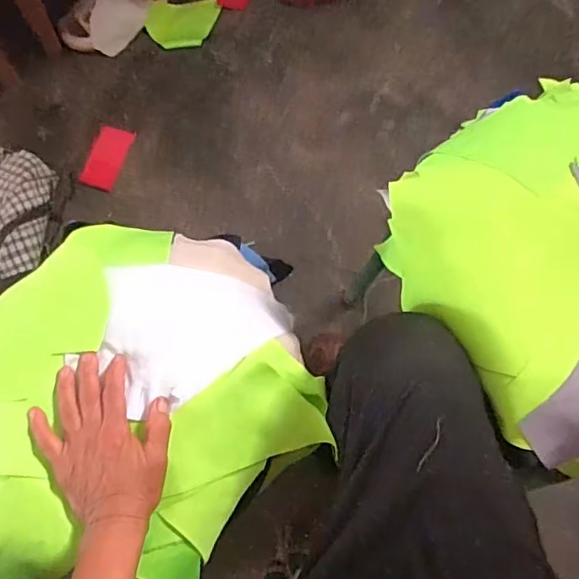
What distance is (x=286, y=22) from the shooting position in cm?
109.2

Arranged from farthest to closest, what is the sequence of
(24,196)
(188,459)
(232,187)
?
(232,187) → (24,196) → (188,459)

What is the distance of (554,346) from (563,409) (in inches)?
1.86

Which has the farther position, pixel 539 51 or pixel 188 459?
pixel 539 51

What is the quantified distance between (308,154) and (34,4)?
0.568 m

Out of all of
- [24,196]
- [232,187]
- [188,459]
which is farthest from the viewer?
[232,187]

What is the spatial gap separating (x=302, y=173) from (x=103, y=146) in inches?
14.60

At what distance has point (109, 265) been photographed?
0.549m

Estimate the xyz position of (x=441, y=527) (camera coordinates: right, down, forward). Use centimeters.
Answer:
(11.6, 18.2, 42.9)

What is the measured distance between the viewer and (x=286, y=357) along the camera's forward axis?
552 millimetres

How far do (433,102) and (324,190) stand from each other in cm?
27.6

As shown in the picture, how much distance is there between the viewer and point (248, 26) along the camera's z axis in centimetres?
109.5

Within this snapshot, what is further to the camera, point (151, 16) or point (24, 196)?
point (151, 16)

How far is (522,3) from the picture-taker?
1115mm

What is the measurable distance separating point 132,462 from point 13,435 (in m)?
0.122

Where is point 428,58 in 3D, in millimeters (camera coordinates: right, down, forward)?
(269, -450, 1077)

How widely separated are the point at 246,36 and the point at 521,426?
0.938 m

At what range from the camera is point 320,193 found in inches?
38.80

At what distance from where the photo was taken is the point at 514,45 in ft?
3.570

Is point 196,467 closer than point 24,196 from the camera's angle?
Yes

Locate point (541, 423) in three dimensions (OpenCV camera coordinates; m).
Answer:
(0.191, 0.102, 0.428)

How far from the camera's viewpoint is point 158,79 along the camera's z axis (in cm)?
105.8

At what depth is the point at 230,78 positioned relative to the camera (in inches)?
42.14
